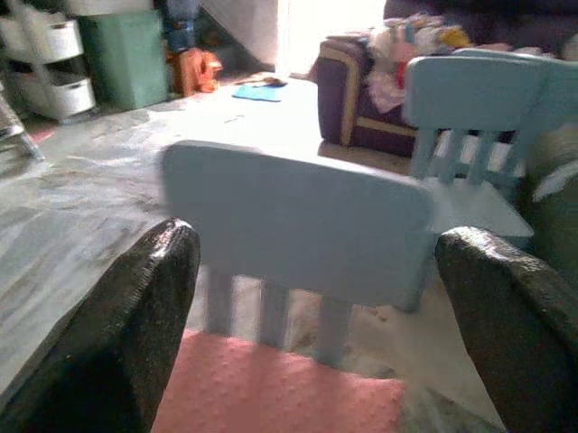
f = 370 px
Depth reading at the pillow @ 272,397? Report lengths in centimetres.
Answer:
roughly 48.7 cm
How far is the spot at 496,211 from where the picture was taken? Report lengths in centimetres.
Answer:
roughly 102.0 cm
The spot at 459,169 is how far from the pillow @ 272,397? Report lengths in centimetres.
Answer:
roughly 102.8 cm
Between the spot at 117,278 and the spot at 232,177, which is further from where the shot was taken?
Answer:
the spot at 232,177
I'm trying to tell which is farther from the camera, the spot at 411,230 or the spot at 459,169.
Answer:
the spot at 459,169
